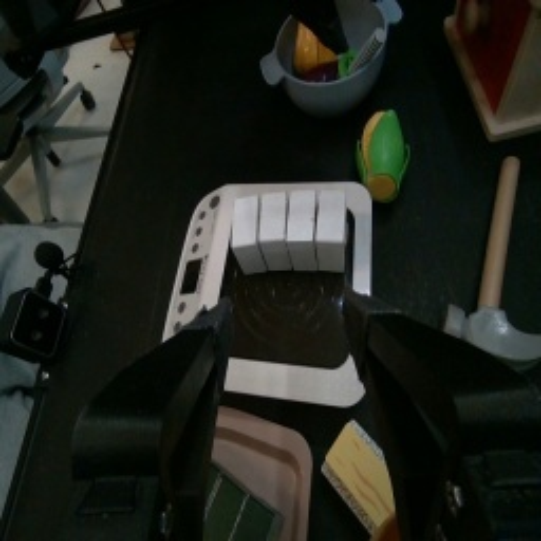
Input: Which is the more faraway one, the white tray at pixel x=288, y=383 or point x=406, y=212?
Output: Point x=406, y=212 is the more distant one.
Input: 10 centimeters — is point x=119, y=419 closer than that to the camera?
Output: yes
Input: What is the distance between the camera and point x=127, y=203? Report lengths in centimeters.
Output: It's 41.4 centimeters away.
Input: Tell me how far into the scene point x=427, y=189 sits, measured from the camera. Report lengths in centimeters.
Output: 32.5 centimeters, roughly.
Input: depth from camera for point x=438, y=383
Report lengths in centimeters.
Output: Estimated at 7.7 centimeters.
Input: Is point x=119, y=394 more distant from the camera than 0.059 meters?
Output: yes
